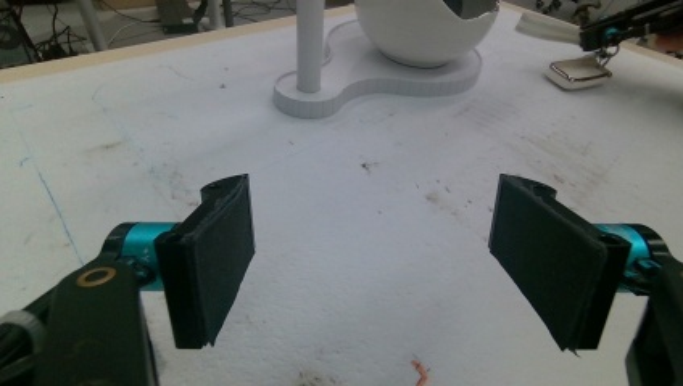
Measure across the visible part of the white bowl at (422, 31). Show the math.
Physical size ≈ 11.0 cm
Opposite edges: (364, 33), (487, 33)
Size in the image = 487 - 364 = 123 px
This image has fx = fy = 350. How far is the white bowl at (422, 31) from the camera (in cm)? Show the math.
Distance = focal length × physical size / size in the image = 350 × 11.0 / 123 = 31.3 cm
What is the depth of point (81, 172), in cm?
22.0
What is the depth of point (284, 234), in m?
0.200
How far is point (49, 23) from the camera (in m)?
1.761
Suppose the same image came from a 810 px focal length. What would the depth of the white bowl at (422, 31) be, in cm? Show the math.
Distance = focal length × physical size / size in the image = 810 × 11.0 / 123 = 72.4 cm
